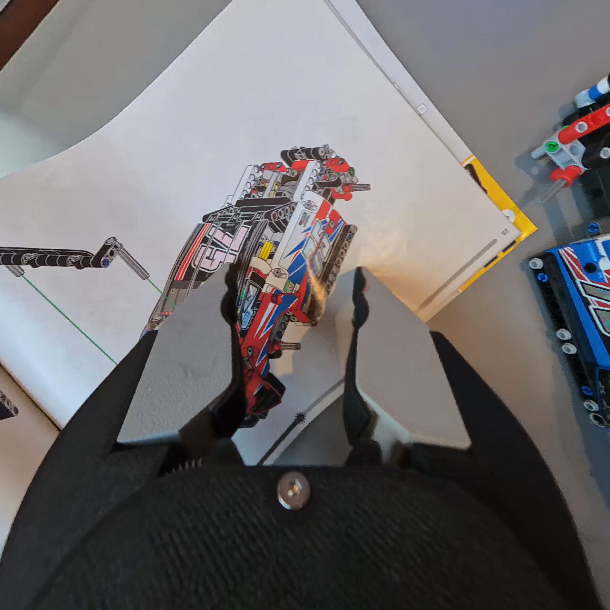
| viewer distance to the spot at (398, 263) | 154 millimetres |
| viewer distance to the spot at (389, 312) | 101 millimetres |
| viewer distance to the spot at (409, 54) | 150 millimetres |
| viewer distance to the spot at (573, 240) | 157 millimetres |
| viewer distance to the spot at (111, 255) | 128 millimetres |
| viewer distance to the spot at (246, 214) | 146 millimetres |
